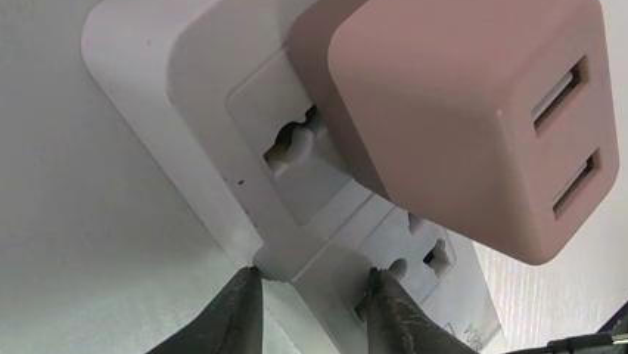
In a photo editor, should I drag the plug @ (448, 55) left or right to bring it horizontally closer to the white power strip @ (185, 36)? -> left
A person faces the camera. To push the white power strip toward the plug, which way should they slide it, their right or left? -> left
